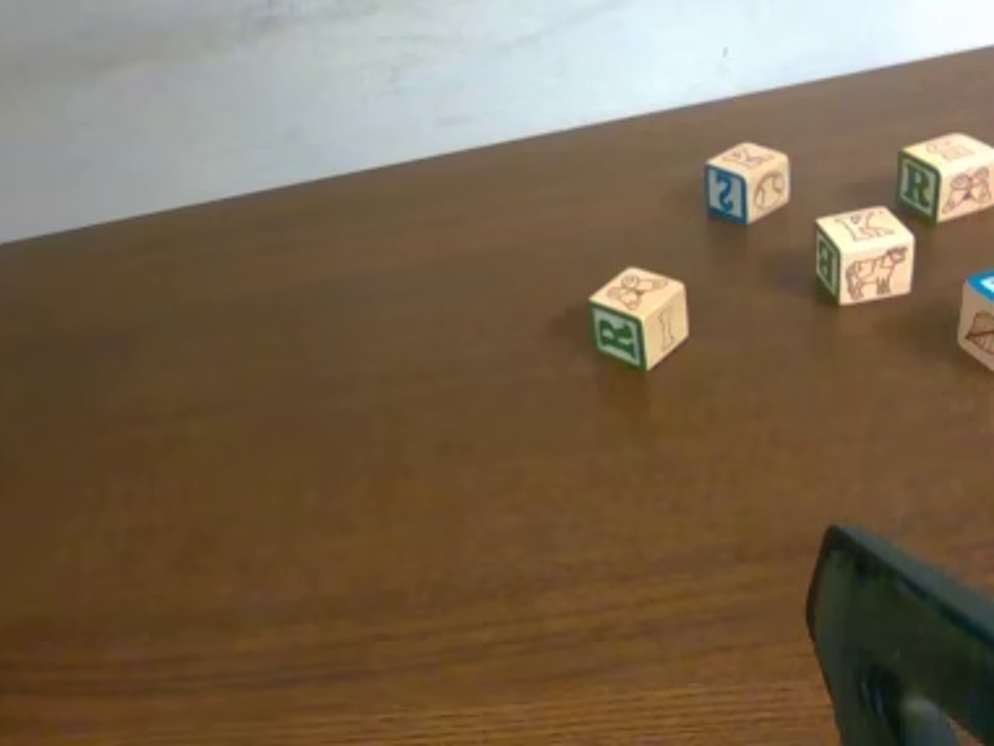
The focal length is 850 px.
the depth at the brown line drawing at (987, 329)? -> Approximately 320 millimeters.
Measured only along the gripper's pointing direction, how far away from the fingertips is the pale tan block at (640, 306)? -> Approximately 248 millimeters.
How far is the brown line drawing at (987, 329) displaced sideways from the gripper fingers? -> Right 224 millimeters.
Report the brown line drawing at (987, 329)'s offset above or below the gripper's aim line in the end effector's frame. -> Down 86 millimeters.
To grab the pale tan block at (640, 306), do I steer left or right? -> Right.
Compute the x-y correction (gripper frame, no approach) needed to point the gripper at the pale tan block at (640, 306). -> Right 102 millimeters, then down 97 millimeters.
